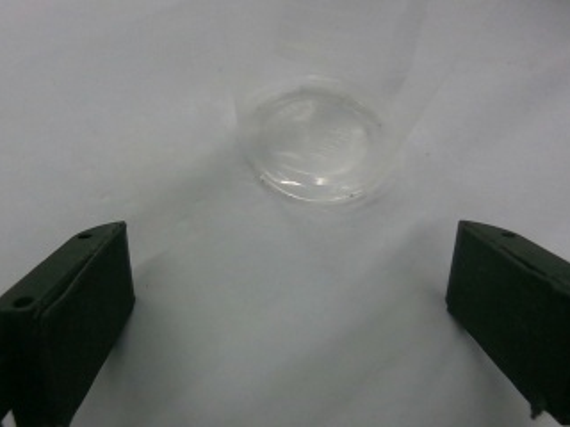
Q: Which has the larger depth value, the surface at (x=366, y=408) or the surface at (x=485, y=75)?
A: The surface at (x=485, y=75).
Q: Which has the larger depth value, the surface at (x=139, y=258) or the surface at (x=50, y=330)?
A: The surface at (x=139, y=258).
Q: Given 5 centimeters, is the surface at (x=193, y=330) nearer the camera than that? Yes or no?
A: No.
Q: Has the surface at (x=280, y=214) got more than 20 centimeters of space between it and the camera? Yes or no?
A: No.
